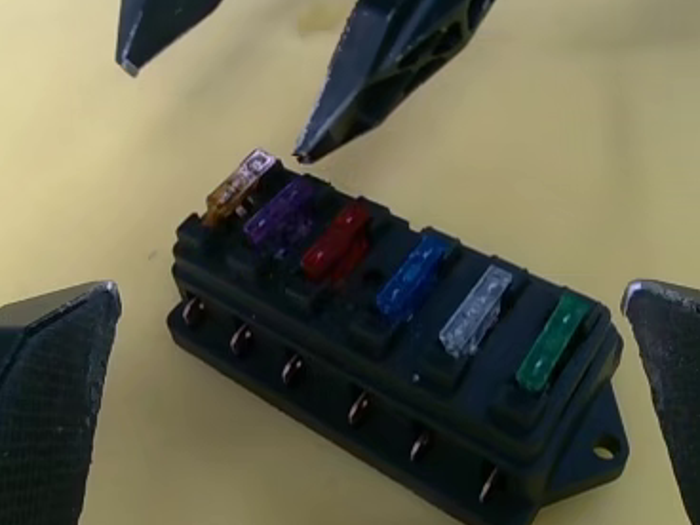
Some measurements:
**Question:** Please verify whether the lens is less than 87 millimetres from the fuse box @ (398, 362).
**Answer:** No

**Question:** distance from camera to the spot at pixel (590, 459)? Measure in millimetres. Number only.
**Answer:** 161

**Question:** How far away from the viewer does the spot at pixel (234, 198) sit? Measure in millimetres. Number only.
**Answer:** 177

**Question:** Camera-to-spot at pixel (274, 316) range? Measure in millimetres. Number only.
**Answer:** 167

